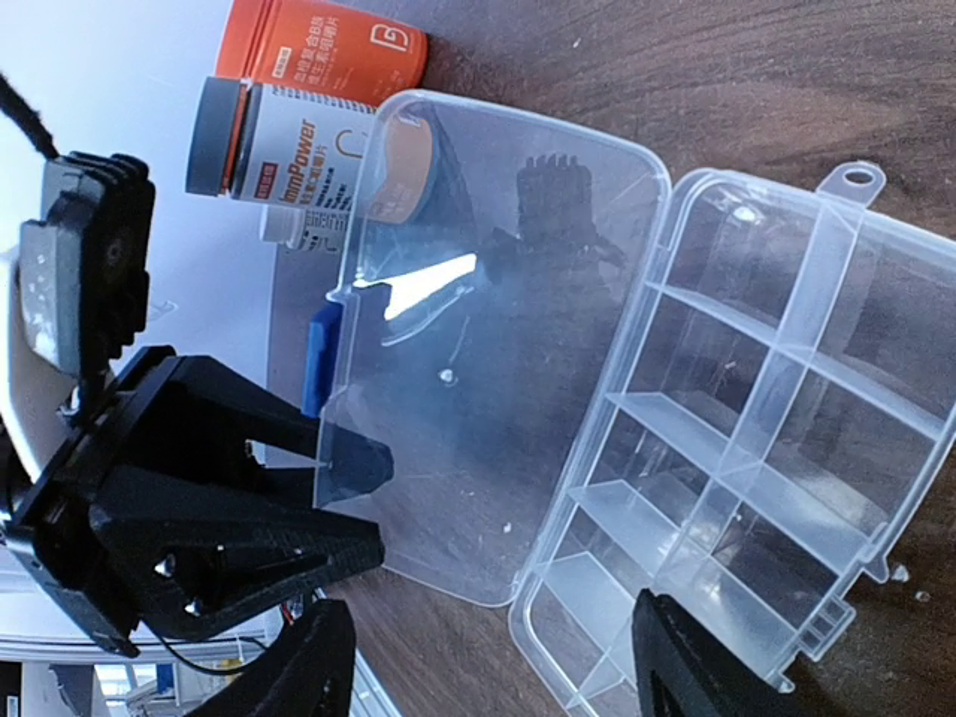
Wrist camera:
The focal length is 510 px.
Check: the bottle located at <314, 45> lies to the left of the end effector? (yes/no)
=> Yes
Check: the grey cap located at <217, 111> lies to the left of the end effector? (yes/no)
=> Yes
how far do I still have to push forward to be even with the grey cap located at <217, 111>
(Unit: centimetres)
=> About 12.0 cm, forward only.
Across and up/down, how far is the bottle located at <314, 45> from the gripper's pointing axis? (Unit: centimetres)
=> It's 8.5 cm to the left and 14.2 cm up.
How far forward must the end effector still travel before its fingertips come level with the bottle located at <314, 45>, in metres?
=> 0.186 m from the fingertips.
